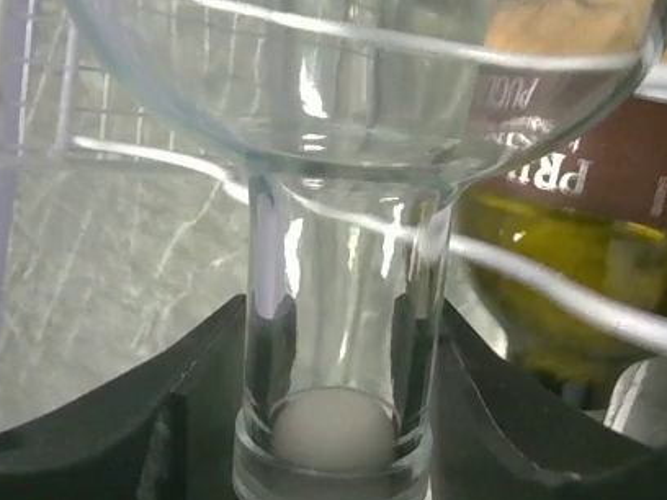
What's the distance from my viewpoint to point <105, 360>? Tell me briefly.
=> It's about 18.9 in away.
What's the camera depth reading for point <460, 360>? Tell me briefly.
=> 4.1 in or so.
From where this photo was taken, how far away is point <371, 291>? Tell me briefly.
=> I'd estimate 4.5 in.
Range to point <211, 366>? Tell me briefly.
=> I'd estimate 4.1 in.
i need the depth for point <2, 375>
Tell me briefly.
=> The depth is 24.2 in.
Distance of point <340, 195> from the lens? Tell me briefly.
=> The depth is 4.3 in.
